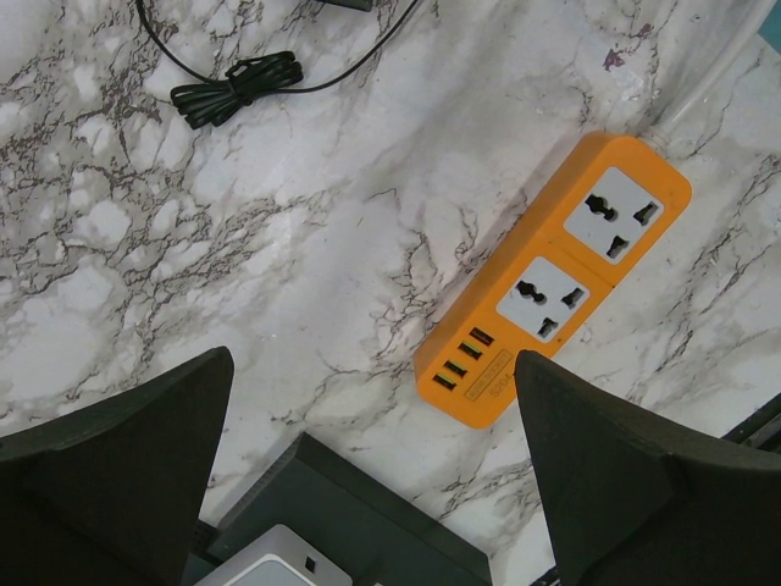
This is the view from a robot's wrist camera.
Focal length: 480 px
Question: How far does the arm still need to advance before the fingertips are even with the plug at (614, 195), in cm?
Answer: About 9.0 centimeters.

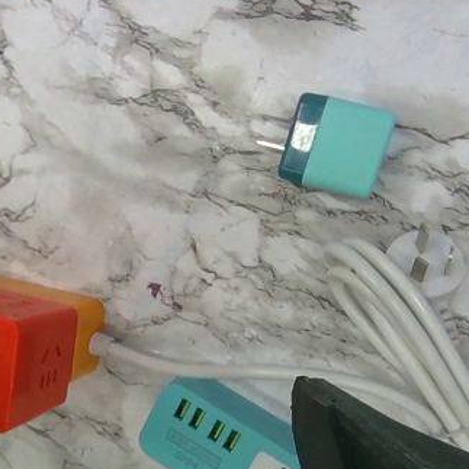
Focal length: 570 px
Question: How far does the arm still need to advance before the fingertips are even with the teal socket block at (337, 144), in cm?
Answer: About 14.9 centimeters.

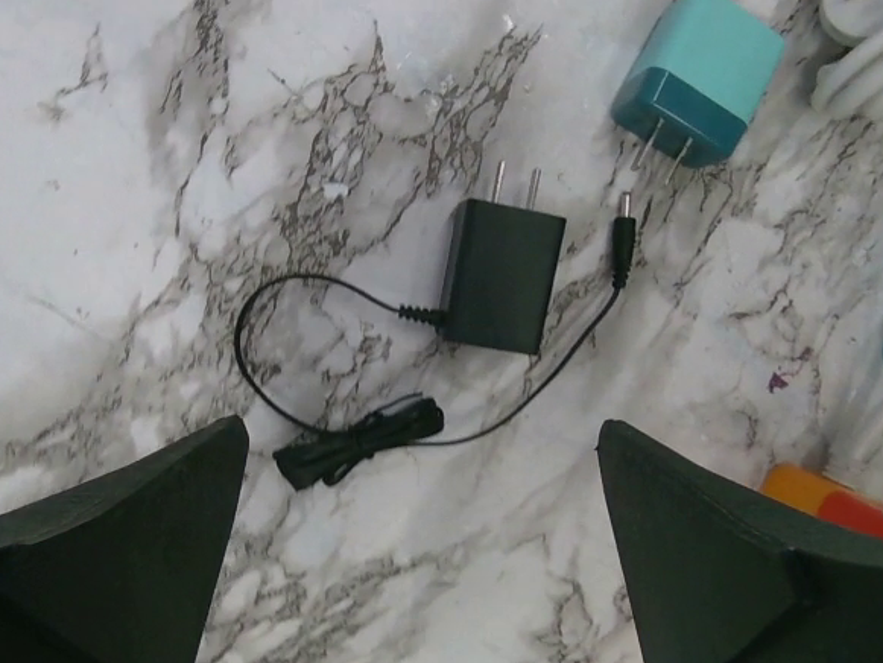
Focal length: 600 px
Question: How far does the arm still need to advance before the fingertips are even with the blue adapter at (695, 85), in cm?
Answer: About 11.5 centimeters.

